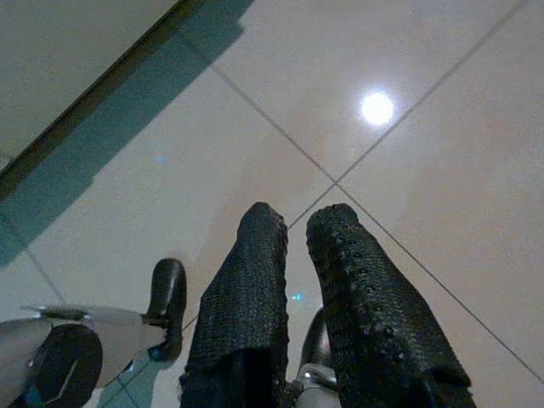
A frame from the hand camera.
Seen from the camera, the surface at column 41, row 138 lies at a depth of 76 centimeters.
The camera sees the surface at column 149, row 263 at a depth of 69 centimeters.
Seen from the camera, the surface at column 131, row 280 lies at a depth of 69 centimeters.
